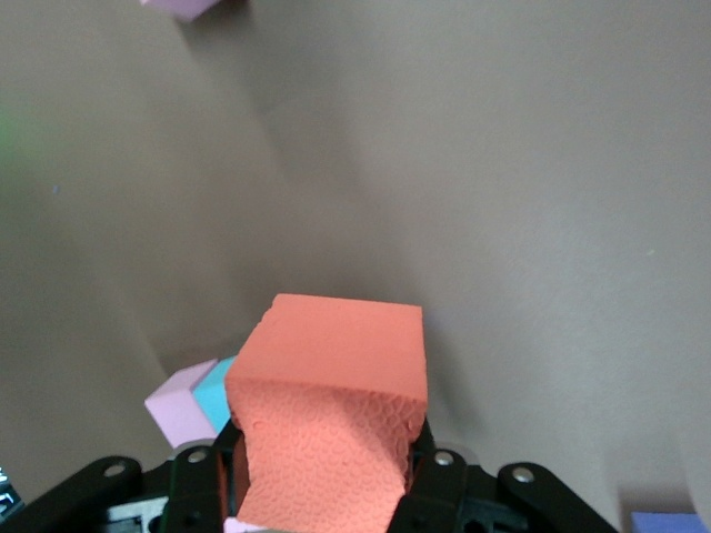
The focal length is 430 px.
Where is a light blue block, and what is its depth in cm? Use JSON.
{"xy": [211, 396], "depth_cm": 42.2}
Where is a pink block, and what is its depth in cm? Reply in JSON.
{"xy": [173, 408], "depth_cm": 43.6}
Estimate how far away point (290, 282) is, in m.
0.427
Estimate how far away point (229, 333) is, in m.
0.464
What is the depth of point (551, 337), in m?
0.391
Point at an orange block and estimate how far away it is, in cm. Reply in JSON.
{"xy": [327, 378], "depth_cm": 13.1}
